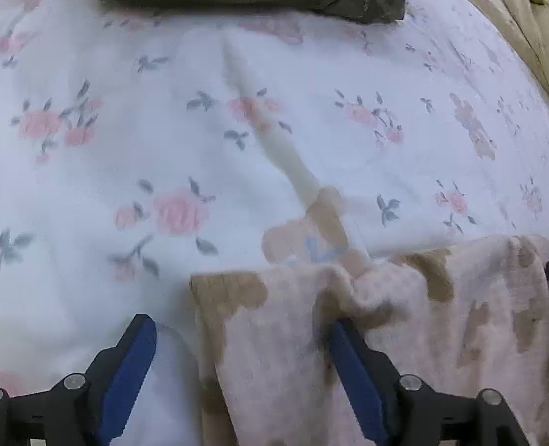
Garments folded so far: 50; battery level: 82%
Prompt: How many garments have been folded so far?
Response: So far, 50 garments have been folded.

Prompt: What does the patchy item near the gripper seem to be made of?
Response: It seems to be made of soft fabric.

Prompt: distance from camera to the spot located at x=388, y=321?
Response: 4.8 inches.

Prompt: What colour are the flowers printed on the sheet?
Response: The flowers on the sheet are pink.

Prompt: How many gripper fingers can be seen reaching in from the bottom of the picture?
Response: Two fingers

